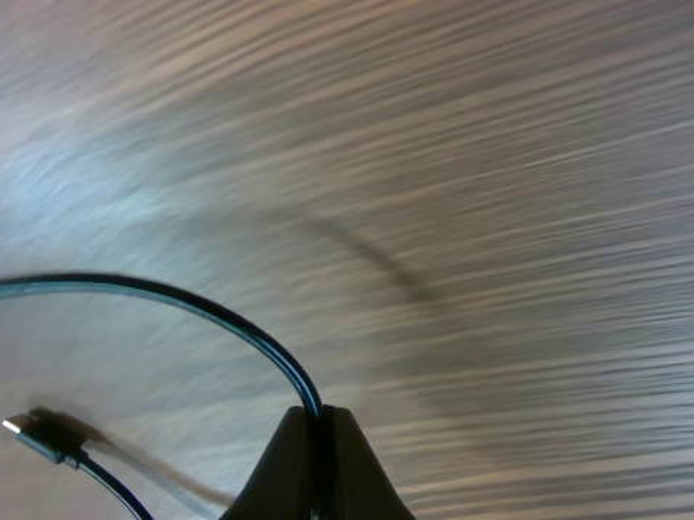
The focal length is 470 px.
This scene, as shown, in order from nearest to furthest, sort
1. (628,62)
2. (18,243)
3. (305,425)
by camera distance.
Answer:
1. (305,425)
2. (628,62)
3. (18,243)

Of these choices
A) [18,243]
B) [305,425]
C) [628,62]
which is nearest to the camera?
[305,425]

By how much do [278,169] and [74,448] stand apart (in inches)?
4.34

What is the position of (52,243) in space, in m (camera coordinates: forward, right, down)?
(0.132, -0.086, -0.005)

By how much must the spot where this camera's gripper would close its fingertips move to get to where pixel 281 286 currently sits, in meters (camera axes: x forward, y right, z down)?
(0.030, -0.012, -0.027)

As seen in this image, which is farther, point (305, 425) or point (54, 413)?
point (54, 413)

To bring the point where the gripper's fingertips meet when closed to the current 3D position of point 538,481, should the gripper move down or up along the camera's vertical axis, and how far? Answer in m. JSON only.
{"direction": "down", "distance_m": 0.023}

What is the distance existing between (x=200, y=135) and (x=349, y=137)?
0.04m

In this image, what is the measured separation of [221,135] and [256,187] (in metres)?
0.02

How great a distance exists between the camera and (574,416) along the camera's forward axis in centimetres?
12.0

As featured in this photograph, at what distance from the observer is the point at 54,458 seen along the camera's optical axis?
14.2 centimetres

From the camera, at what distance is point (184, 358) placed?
0.436 ft

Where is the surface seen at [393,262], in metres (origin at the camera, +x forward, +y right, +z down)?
(0.119, 0.012, 0.001)

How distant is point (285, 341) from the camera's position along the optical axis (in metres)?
0.13

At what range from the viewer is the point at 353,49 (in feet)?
0.37

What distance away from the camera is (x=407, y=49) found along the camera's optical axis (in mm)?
110

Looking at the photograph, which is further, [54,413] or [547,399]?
[54,413]

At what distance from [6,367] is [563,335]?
164 mm

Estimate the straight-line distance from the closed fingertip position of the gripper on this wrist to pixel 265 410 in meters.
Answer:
0.04

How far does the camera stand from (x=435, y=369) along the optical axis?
123mm

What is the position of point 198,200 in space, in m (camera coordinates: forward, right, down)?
(0.124, -0.040, -0.016)

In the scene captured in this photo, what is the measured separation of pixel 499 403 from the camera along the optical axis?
122 millimetres

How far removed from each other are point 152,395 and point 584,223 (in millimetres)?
126

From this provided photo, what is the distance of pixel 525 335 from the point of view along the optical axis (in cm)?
11.8

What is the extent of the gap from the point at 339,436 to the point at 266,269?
58mm

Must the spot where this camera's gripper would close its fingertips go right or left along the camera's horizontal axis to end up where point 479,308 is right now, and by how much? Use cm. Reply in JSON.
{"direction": "right", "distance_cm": 3.8}
